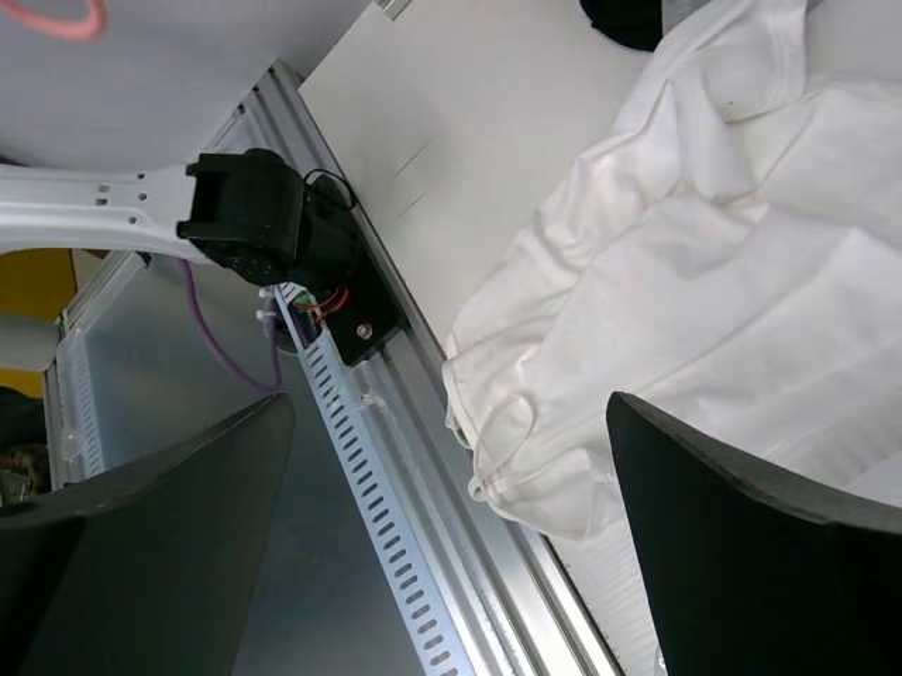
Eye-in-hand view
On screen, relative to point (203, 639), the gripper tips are higher.
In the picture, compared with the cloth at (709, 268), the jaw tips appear lower.
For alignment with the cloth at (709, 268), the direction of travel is right.
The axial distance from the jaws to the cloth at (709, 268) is 0.17 m.
